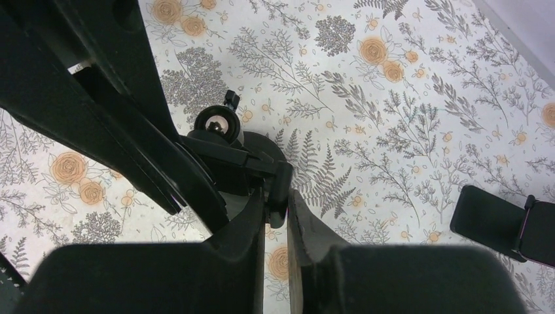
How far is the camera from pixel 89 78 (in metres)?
0.08

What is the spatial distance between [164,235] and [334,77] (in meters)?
0.30

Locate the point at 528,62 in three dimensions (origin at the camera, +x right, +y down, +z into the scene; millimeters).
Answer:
(378, -149, 426)

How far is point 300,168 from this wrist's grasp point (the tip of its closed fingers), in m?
0.22

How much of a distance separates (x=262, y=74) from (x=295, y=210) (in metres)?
0.30

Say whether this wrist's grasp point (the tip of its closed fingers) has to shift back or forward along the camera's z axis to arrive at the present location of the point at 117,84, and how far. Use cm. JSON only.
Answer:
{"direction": "back", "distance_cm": 6.4}

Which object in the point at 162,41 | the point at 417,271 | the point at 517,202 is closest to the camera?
the point at 417,271

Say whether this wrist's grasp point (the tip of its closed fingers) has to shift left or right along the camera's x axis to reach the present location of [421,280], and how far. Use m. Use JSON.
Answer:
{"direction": "right", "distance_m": 0.016}

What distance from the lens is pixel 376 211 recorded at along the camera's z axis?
14.78 inches

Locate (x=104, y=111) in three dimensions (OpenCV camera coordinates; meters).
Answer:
(-0.054, -0.015, 0.086)

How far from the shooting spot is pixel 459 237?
15.11 inches

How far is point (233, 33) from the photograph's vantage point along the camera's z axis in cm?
38.3

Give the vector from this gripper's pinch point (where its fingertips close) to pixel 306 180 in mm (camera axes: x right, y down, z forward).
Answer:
(35, 9, 221)

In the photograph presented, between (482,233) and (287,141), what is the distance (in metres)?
0.29

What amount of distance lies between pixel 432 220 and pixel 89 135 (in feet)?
1.34

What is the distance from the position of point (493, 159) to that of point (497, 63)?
5.83 inches

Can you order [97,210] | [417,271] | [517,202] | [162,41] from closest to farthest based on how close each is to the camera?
[417,271]
[97,210]
[162,41]
[517,202]

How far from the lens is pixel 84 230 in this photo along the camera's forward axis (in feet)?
1.10

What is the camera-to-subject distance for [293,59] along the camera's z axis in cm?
38.7

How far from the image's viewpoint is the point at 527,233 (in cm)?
32.6

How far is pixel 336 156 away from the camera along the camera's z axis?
37.8 centimetres

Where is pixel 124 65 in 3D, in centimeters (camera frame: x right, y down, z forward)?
(-4.7, -2.8, 8.4)

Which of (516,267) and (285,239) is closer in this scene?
(285,239)

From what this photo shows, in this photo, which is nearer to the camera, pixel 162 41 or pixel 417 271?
pixel 417 271

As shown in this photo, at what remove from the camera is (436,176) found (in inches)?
15.34

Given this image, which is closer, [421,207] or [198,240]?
[198,240]
